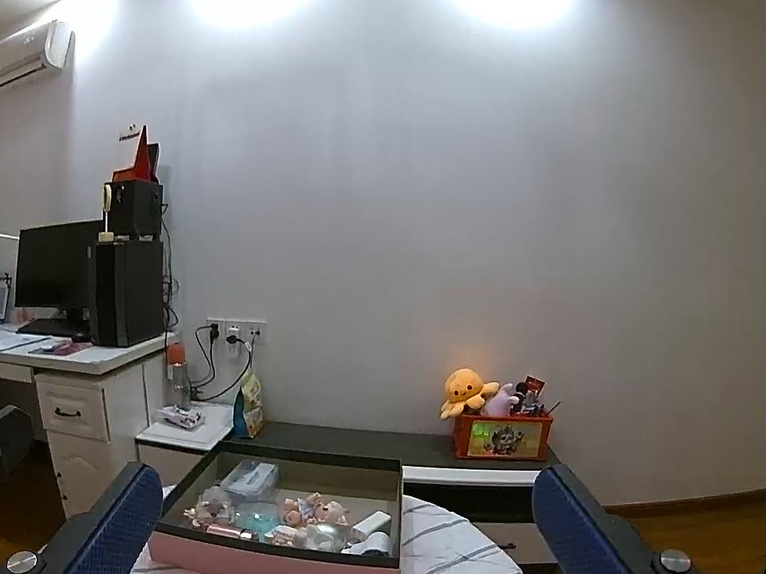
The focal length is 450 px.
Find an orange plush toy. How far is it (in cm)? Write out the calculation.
Pixel: (467, 389)
Opposite edges: (440, 416), (480, 376)
Apparent size = sqrt((480 - 440)**2 + (416 - 376)**2) = 57 px
Actual size ~ 19.2 cm
Distance = focal length * actual size / apparent size = 450 * 19.2 / 57 = 151.6 cm
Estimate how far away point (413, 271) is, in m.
1.546
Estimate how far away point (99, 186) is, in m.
1.644
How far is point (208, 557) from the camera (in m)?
0.418
